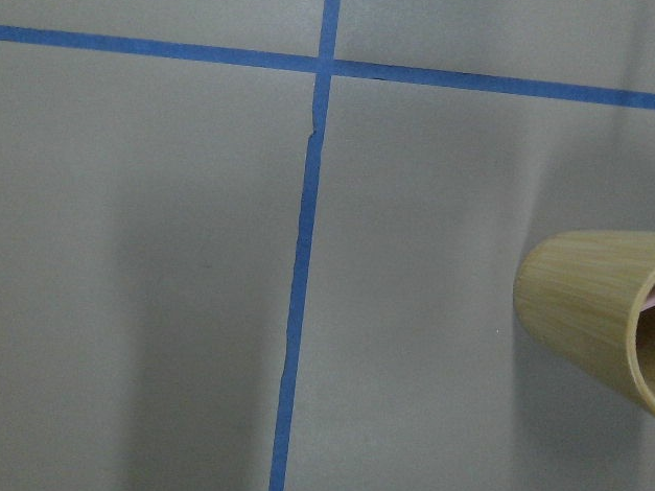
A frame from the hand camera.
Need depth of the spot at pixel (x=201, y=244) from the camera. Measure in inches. Approximately 12.7 in.
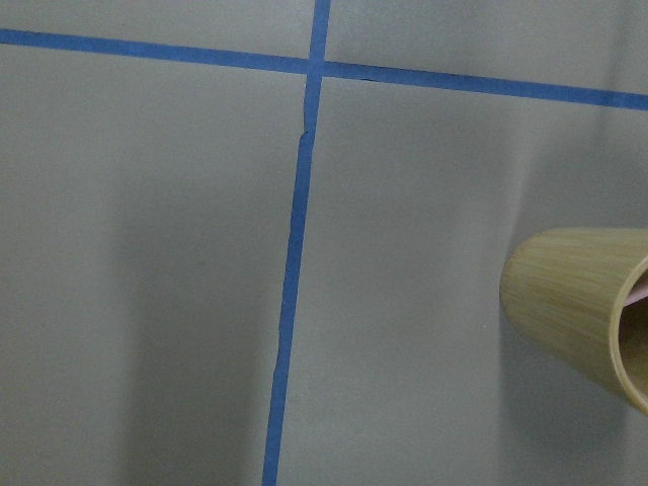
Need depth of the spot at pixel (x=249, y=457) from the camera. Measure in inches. Approximately 12.9 in.
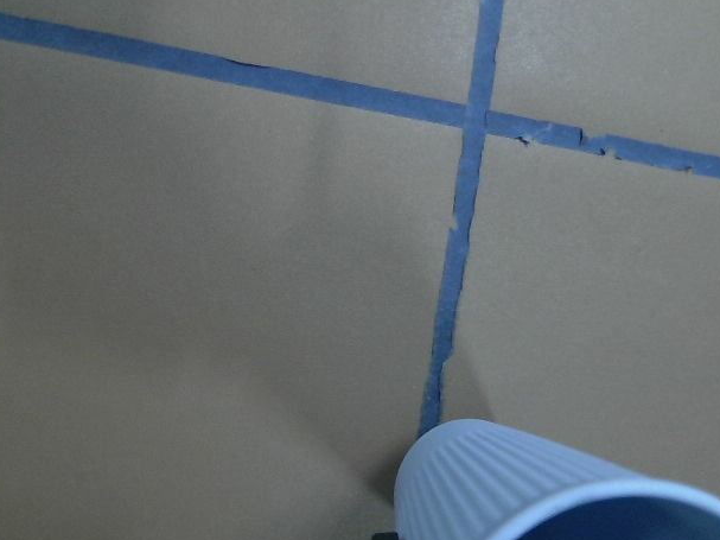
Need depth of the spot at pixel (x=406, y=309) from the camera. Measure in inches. Approximately 8.9 in.
